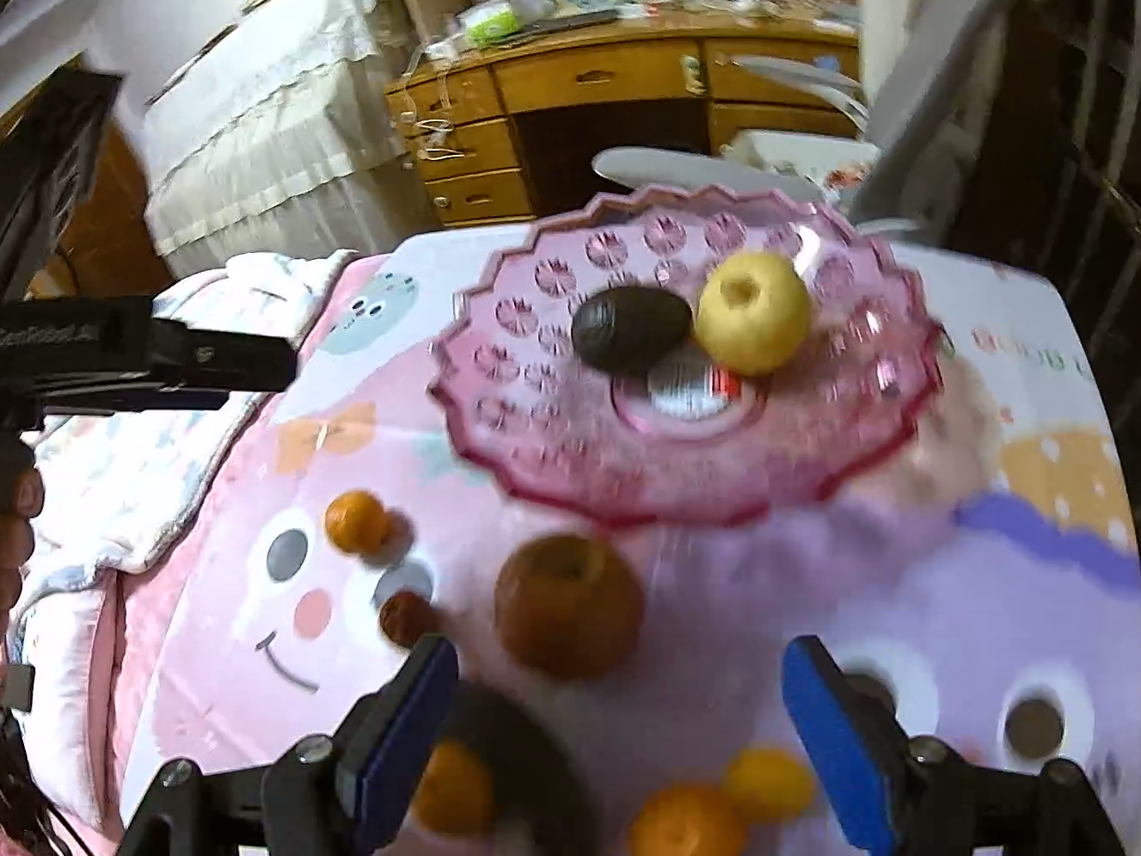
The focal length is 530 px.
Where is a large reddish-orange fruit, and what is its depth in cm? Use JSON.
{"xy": [571, 604], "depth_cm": 19.9}
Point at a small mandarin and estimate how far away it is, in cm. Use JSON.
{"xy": [356, 522], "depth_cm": 27.1}
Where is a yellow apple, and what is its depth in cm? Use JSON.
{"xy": [753, 311], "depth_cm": 26.0}
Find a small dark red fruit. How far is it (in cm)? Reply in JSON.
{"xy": [407, 617], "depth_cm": 24.2}
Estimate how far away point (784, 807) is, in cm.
17.2
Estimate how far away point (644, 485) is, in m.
0.24
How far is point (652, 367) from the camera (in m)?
0.32
